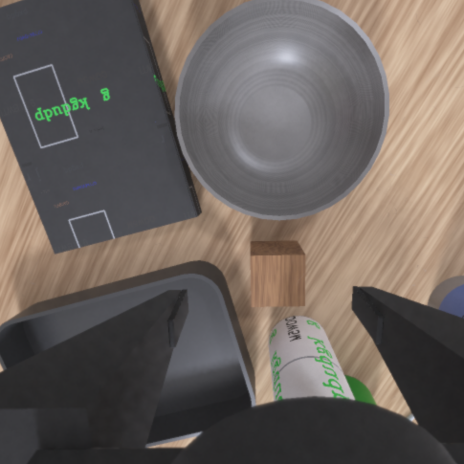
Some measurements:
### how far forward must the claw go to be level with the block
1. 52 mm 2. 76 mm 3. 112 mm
2. 76 mm

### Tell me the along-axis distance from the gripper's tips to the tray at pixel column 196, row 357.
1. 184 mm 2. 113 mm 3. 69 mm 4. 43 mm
2. 113 mm

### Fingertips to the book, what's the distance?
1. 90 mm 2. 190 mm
2. 190 mm

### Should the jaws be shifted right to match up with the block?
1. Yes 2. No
1. Yes

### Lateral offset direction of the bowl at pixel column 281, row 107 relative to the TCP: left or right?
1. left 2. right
2. right

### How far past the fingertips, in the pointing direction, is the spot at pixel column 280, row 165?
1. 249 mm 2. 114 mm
2. 114 mm

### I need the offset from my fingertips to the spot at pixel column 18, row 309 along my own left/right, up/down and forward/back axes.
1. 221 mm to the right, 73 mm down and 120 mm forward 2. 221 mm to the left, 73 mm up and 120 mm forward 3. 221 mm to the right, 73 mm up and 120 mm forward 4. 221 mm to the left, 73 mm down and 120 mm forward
4. 221 mm to the left, 73 mm down and 120 mm forward

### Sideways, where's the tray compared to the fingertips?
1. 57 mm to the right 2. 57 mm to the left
2. 57 mm to the left

